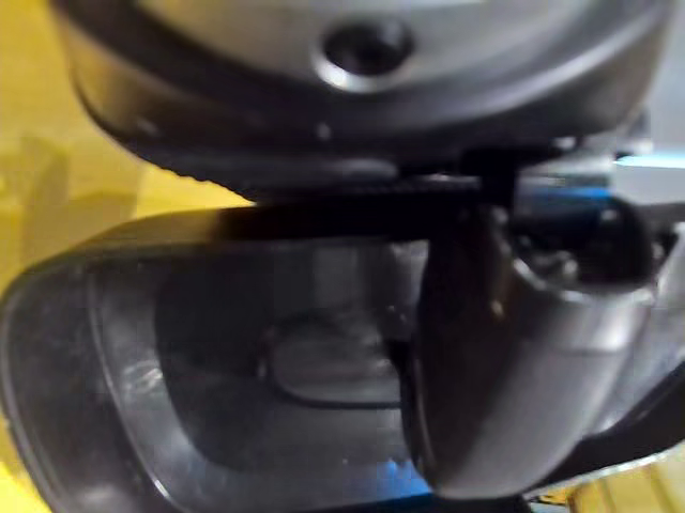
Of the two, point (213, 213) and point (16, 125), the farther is point (16, 125).
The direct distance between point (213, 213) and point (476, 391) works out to 3.2 inches.
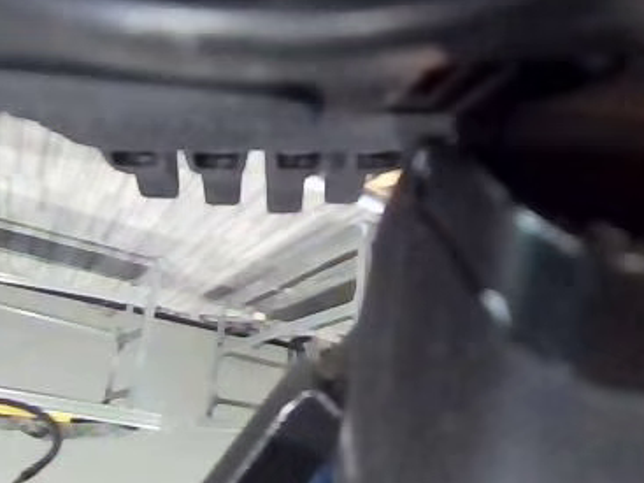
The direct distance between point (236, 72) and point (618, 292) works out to 1.7 inches.
